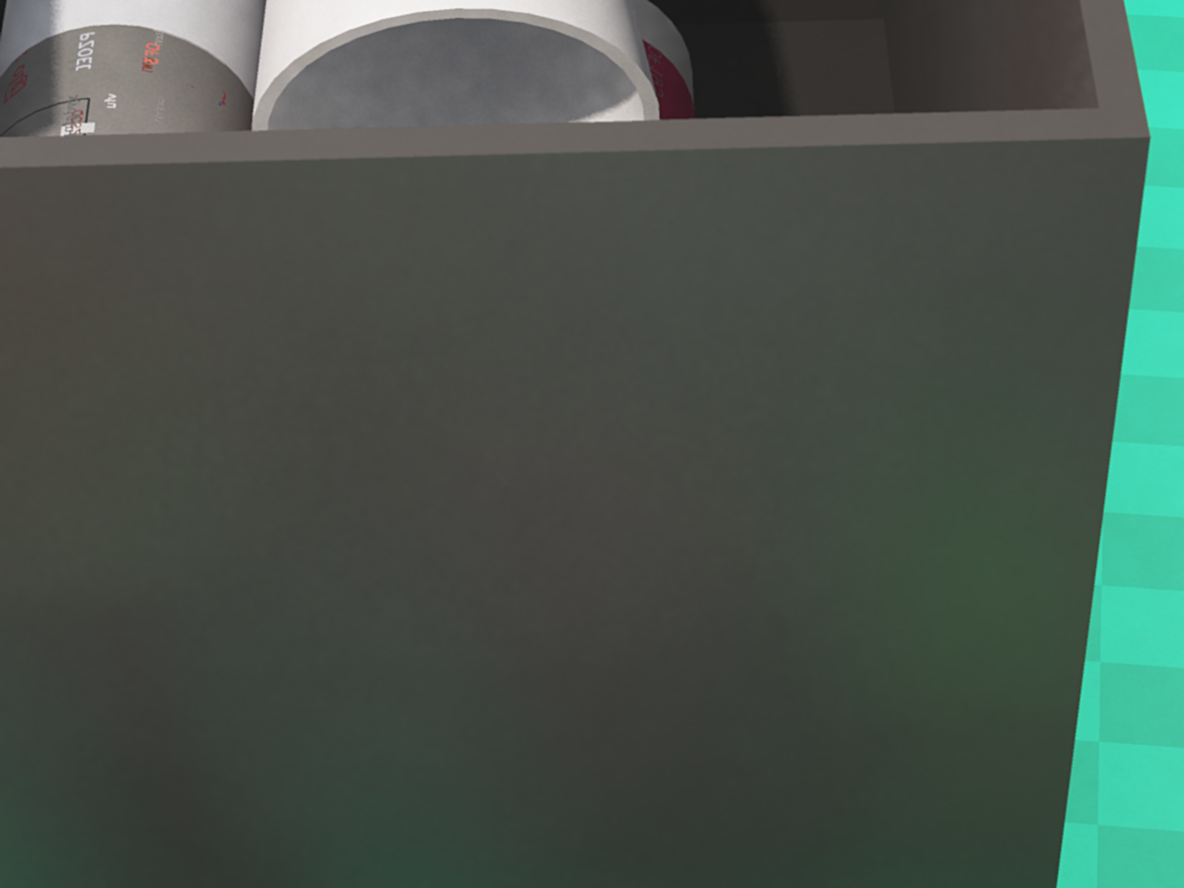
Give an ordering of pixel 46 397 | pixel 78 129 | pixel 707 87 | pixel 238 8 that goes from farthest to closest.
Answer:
1. pixel 707 87
2. pixel 238 8
3. pixel 78 129
4. pixel 46 397

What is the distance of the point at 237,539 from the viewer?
533 millimetres

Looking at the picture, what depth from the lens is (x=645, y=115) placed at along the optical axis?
2.192 feet

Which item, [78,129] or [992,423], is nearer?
[992,423]

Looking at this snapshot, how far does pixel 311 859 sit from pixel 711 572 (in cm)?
9.8

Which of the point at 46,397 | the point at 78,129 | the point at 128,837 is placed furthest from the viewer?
the point at 78,129

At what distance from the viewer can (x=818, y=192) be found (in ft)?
1.585

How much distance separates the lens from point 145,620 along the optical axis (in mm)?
546

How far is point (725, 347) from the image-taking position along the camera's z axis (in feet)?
1.656

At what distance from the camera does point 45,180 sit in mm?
479

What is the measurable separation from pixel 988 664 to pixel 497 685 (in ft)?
0.259

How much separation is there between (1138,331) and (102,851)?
0.936 feet

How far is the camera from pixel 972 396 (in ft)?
1.682

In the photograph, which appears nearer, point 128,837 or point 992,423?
point 992,423

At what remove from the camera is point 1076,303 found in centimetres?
49.9

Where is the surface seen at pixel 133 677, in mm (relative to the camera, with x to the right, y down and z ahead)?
(-74, 37, 556)

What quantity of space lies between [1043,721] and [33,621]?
0.164 metres

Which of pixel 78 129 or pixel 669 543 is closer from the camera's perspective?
pixel 669 543

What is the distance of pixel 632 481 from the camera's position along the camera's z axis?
0.525 metres

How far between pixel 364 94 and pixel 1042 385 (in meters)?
0.233

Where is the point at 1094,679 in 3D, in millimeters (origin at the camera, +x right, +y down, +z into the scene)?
(101, 47, 695)

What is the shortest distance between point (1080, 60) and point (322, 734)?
0.169 metres

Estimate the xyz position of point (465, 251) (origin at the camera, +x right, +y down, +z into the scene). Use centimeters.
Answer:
(-1.8, -2.7, 49.0)
